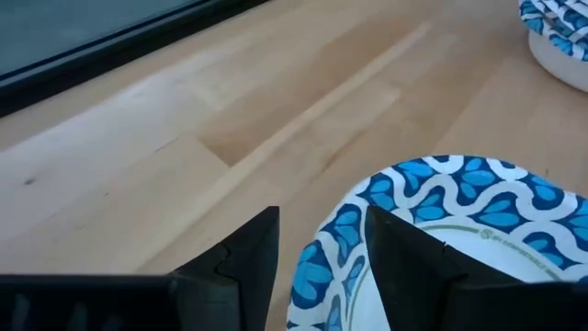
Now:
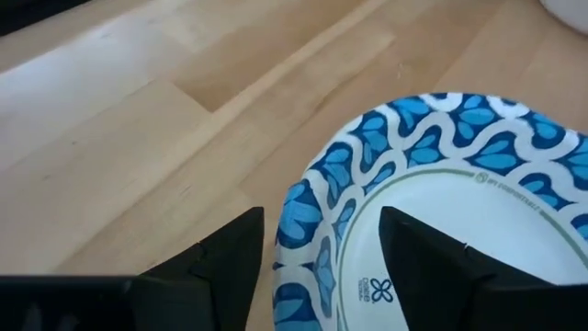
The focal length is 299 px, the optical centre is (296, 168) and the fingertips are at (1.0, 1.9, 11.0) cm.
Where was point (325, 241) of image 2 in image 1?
[336, 299]
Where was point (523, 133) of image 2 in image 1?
[523, 194]
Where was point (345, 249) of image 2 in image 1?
[354, 306]
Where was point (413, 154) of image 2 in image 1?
[419, 211]
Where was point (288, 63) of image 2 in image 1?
[300, 121]
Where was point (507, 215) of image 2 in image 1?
[513, 272]
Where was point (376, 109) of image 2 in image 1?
[383, 172]
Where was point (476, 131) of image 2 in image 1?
[478, 191]
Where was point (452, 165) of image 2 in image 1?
[457, 221]
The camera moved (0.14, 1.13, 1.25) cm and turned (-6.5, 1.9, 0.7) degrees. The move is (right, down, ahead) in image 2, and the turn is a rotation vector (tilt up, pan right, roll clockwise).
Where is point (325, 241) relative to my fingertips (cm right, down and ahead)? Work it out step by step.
Match in image 1: (336, 299)
Lens distortion: small
Corrected for the turn = (336, 299) rotated by (6.5, -1.9, -0.7) degrees = (326, 260)
Parallax in y = 260 - 241 = 19 px
Pixels from centre = 260 - 168 = 92 px
Depth = (focal length · move down - pixels from centre · move ahead) / parallax = (299 · 1.13 - 92 · 1.25) / 19 = (337.87 - 115) / 19 = 222.87 / 19 = 11.7 cm
Right of the camera = (x - centre x) · depth / focal length = (325 - 296) · 11.7 / 299 = 1.1 cm
Down from the camera = (y - centre y) · depth / focal length = (241 - 168) · 11.7 / 299 = 2.9 cm
From the fingertips = (right, down, depth) - fingertips = (1.1, 2.9, 11.7) - (1.0, 1.9, 11.0) = (0.1, 1.0, 0.7) cm
Is that point where the fingertips would close? maybe
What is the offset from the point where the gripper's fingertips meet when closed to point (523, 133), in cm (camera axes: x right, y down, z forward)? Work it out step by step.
Match in image 1: (523, 194)
Lens distortion: small
Corrected for the turn = (523, 194) rotated by (6.5, -1.9, -0.7) degrees = (507, 157)
Parallax in y = 157 - 133 = 24 px
Pixels from centre = 157 - 168 = -11 px
Depth = (focal length · move down - pixels from centre · move ahead) / parallax = (299 · 1.13 - (-11) · 1.25) / 24 = (337.87 - (-13.75)) / 24 = 351.62 / 24 = 14.7 cm
Right of the camera = (x - centre x) · depth / focal length = (523 - 296) · 14.7 / 299 = 11.2 cm
Down from the camera = (y - centre y) · depth / focal length = (133 - 168) · 14.7 / 299 = -1.7 cm
From the fingertips = (right, down, depth) - fingertips = (11.2, -1.7, 14.7) - (1.0, 1.9, 11.0) = (10.2, -3.6, 3.7) cm
Is that point where the fingertips would close? no
